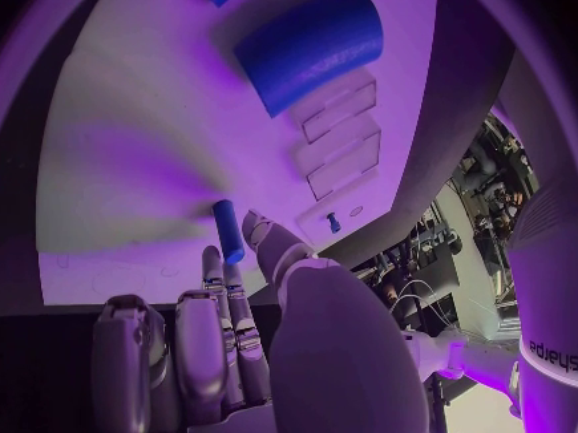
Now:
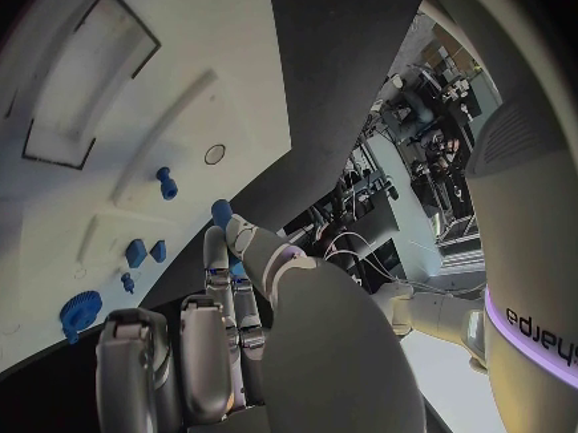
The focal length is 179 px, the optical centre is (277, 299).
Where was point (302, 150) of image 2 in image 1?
[394, 212]
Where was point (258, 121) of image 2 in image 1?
[381, 193]
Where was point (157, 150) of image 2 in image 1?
[336, 200]
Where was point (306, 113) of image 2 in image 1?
[405, 189]
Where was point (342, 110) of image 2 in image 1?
[426, 185]
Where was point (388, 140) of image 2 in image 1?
[453, 190]
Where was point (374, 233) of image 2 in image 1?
[436, 284]
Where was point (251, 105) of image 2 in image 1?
[382, 185]
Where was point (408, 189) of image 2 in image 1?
[471, 243]
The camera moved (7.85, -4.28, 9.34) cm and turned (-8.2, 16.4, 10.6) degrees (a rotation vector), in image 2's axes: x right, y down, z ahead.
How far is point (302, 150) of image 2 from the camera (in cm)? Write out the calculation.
Same point in image 1: (394, 212)
Lens distortion: too large to triangulate
Depth ≈ 24.3 cm
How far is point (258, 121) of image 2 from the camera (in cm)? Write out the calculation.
Same point in image 1: (381, 193)
Lens distortion: too large to triangulate
Depth ≈ 13.9 cm
